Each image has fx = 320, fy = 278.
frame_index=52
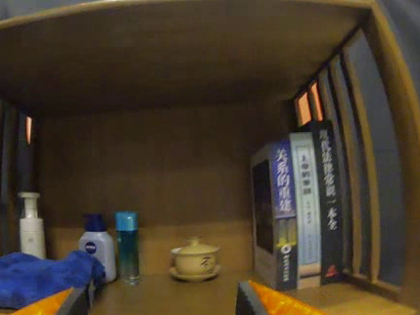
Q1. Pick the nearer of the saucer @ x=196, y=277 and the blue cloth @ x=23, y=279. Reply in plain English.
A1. The blue cloth, by the look of it.

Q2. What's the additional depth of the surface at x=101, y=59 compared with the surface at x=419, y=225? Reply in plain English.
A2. About 14.4 centimetres.

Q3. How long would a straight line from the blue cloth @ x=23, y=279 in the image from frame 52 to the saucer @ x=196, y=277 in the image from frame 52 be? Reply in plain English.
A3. Approximately 29.4 centimetres.

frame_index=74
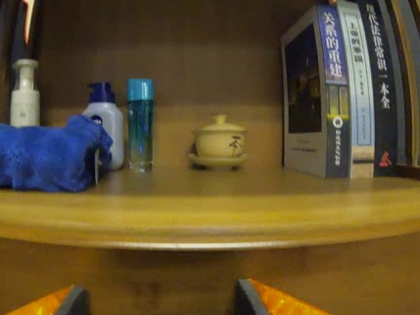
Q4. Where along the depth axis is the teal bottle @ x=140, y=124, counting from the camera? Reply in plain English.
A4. 45.0 centimetres, roughly.

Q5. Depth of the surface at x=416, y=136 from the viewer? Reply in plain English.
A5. 33.8 centimetres from the camera.

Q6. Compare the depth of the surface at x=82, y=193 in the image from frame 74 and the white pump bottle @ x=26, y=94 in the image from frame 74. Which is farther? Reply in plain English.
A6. The white pump bottle @ x=26, y=94 in the image from frame 74, I'd say.

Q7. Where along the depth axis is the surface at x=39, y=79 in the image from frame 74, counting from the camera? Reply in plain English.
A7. Approximately 50.7 centimetres.

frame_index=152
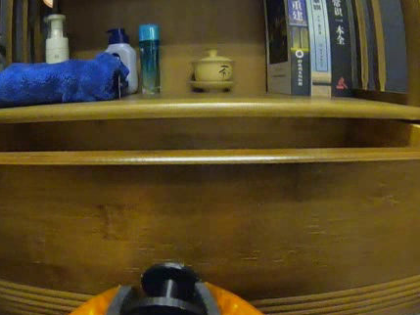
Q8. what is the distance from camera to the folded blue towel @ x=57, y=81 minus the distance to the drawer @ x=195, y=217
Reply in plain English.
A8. Estimated 22.2 centimetres.

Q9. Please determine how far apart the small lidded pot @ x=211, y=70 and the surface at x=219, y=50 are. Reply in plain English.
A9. 11.0 centimetres or so.

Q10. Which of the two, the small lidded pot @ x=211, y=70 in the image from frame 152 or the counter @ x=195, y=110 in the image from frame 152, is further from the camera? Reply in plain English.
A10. I think the small lidded pot.

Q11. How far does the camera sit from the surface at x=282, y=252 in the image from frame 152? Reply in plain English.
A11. I'd estimate 13.9 centimetres.

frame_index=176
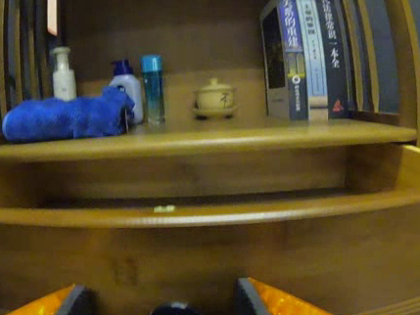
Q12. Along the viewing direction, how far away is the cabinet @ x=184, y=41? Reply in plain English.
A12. Looks like 66.0 centimetres.

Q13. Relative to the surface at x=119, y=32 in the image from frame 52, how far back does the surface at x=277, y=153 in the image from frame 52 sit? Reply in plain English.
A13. Roughly 11.8 centimetres farther from the camera.

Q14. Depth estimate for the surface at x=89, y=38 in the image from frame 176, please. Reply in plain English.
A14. Close to 64.5 centimetres.

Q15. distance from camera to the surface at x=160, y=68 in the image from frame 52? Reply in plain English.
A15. The depth is 47.0 centimetres.

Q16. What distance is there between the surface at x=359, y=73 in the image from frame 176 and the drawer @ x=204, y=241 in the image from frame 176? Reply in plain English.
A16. My estimate is 45.3 centimetres.

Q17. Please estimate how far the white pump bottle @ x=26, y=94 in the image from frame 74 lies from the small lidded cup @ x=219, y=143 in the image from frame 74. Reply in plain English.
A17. Estimated: 30.1 centimetres.

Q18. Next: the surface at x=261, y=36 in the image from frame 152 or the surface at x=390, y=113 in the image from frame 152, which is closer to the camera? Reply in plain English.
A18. The nearer one is the surface at x=390, y=113 in the image from frame 152.

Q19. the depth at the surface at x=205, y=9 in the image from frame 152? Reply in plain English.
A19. The camera is 61.5 centimetres from the surface at x=205, y=9 in the image from frame 152.

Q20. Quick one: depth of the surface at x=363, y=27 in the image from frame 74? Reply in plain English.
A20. I'd estimate 35.9 centimetres.

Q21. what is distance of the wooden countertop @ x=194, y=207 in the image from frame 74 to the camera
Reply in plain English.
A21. Maybe 21.2 centimetres.

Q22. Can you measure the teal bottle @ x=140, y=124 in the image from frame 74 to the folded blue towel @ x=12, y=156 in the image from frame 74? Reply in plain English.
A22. I'd say 23.8 centimetres.

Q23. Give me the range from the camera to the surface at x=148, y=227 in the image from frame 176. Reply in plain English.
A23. Approximately 13.7 centimetres.

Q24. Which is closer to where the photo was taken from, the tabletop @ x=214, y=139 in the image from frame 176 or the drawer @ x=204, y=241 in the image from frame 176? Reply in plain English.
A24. The drawer, I think.

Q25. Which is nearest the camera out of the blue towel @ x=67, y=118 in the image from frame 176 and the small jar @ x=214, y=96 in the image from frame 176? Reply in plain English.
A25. Looks like the blue towel.

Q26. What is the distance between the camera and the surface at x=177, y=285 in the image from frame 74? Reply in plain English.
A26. 15.1 centimetres.

